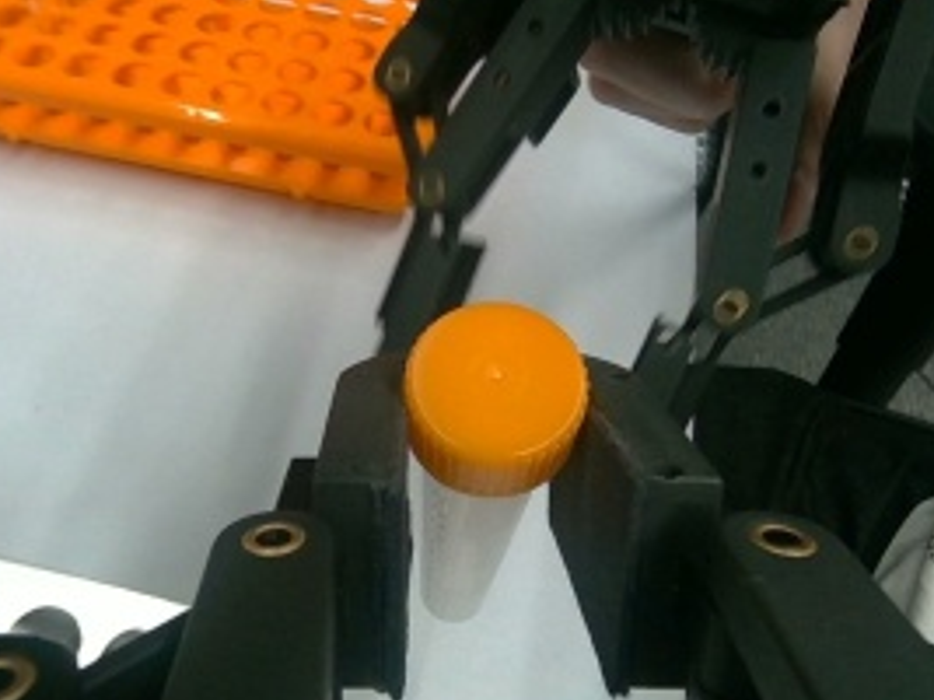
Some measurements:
Which direction, right or left, gets the orange rack at 180,61 over to the orange cap at 498,376?
right

Does the orange cap at 498,376 measure over 1 centimeter across?
yes

With the orange cap at 498,376 as the destination, does the orange rack at 180,61 travel closer to the camera or farther from the camera?
closer

